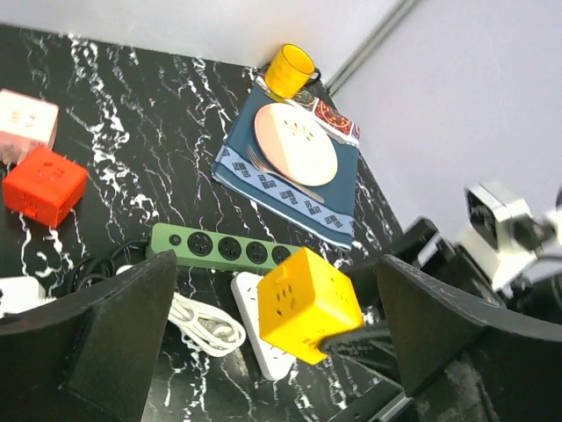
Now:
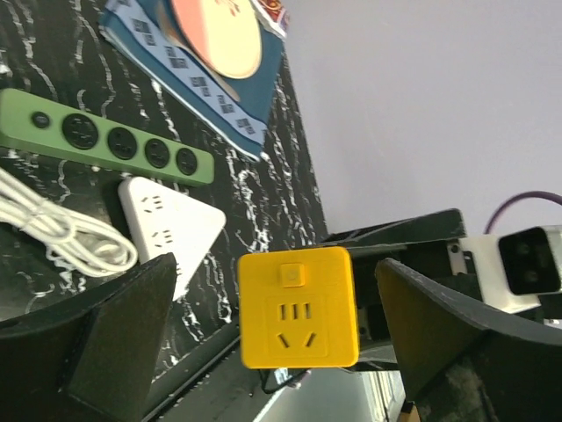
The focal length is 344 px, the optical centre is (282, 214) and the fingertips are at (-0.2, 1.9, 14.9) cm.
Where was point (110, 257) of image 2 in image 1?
[225, 337]
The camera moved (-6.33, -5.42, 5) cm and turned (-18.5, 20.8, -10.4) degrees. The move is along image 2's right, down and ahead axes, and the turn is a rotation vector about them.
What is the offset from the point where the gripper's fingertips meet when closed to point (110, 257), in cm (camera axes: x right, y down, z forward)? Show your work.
Same point in image 1: (225, 337)
Lens distortion: small
With the camera's turn undone = (225, 337) rotated by (18.5, -20.8, 10.4) degrees = (75, 204)
Disparity in y = 204 - 257 = -53 px
Pixels from centre = 204 - 214 = -10 px
Depth = (focal length × move down - pixels from centre × move ahead) / disparity = (344 × (-5.42) - (-10) × 5) / (-53) = (-1864.48 - (-50)) / (-53) = -1814.48 / (-53) = 34.2 cm
Right of the camera ≈ -17.3 cm
Down from the camera ≈ 4.3 cm
Offset = (right, down, depth) - fingertips = (-17.3, 4.3, 34.2) - (-0.2, 1.9, 14.9) = (-17.1, 2.4, 19.3) cm
If I closed now, would that point be between the fingertips? no
